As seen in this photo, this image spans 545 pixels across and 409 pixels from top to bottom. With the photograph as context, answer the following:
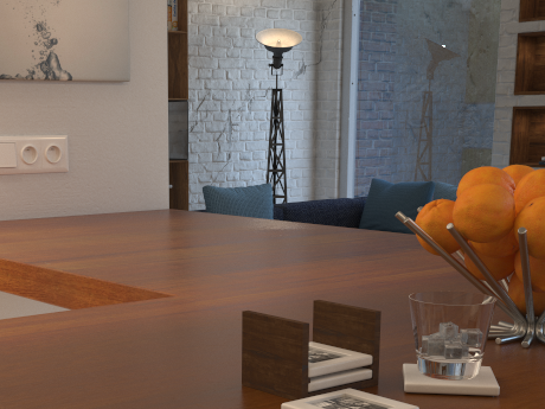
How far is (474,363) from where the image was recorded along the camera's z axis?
3.58 ft

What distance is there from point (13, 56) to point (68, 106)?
0.23 meters

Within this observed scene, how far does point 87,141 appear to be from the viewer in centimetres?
315

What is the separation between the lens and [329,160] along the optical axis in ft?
27.3

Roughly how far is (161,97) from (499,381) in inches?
91.4

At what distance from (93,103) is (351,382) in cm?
221

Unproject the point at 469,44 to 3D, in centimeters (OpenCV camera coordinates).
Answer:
(133, -106, 744)

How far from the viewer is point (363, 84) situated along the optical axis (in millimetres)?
8175

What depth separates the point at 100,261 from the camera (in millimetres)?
2101

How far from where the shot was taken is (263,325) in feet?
3.54

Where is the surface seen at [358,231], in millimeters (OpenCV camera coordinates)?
(217, 73, 2683)

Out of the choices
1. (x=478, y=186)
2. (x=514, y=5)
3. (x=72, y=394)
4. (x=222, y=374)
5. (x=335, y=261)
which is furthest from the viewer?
(x=514, y=5)

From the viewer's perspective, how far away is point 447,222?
4.37ft

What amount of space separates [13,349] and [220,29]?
21.7 ft

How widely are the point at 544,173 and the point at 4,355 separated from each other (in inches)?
27.1

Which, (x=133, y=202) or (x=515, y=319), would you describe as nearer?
(x=515, y=319)

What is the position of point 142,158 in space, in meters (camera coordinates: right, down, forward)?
(-0.41, -0.14, 3.29)

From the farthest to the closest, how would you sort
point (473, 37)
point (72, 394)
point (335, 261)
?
point (473, 37)
point (335, 261)
point (72, 394)

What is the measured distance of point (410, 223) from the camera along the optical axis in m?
1.32

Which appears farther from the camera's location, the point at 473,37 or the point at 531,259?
the point at 473,37

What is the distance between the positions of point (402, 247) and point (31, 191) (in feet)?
3.96

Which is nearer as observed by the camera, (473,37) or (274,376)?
(274,376)

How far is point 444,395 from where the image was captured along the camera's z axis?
1.08 meters
